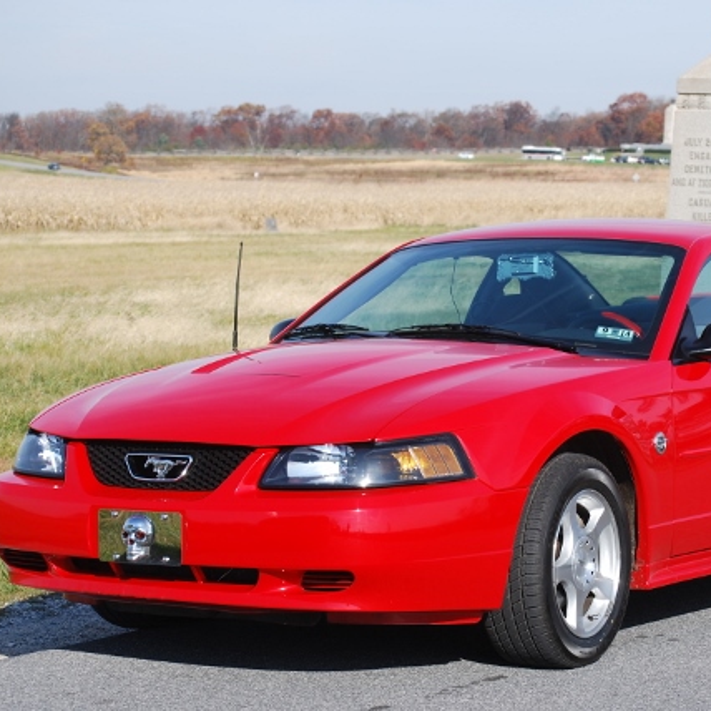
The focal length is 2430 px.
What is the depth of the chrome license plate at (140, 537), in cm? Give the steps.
Edges: (98, 535), (182, 539)
Physical span ≈ 23.6 cm
Span in pixels = √((182 − 98)² + (539 − 535)²) = 84 px
Depth = focal length × physical span ÷ span in pixels = 2430 × 23.6 ÷ 84 = 682.7 cm
